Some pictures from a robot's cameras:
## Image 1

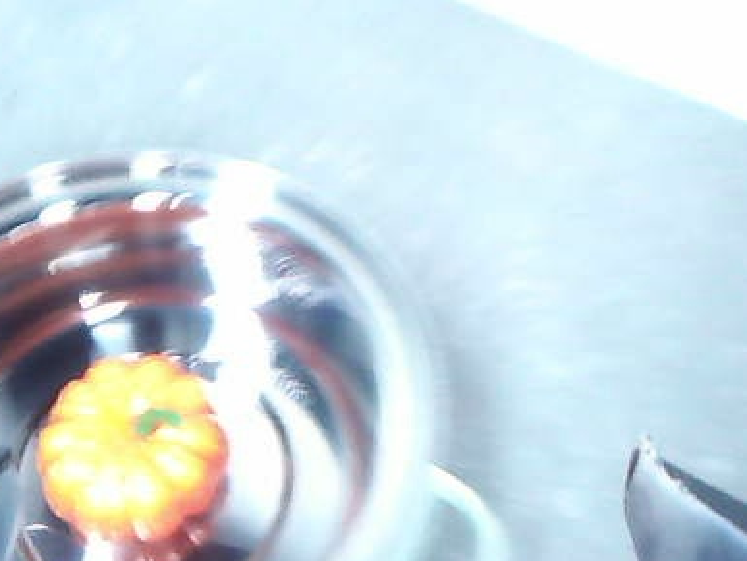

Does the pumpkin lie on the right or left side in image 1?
left
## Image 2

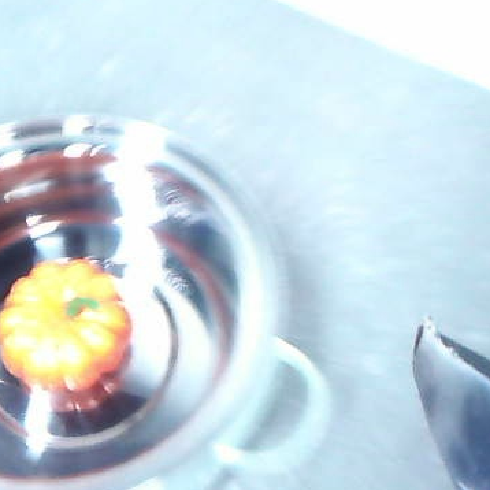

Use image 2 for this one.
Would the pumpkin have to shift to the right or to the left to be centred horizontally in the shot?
right
